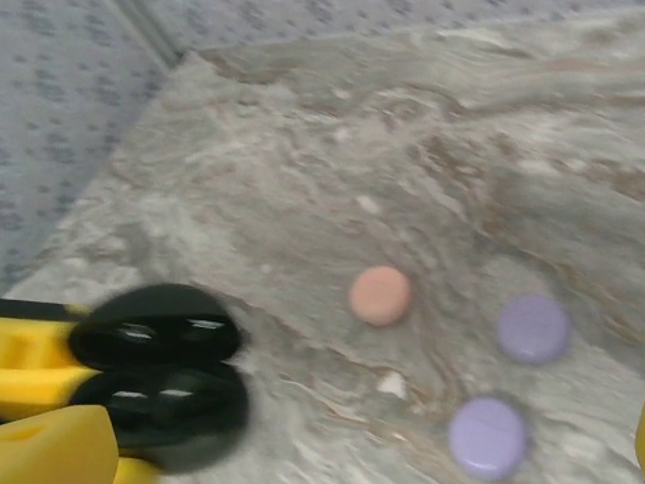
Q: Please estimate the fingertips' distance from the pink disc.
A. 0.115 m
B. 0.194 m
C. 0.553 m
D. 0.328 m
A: D. 0.328 m
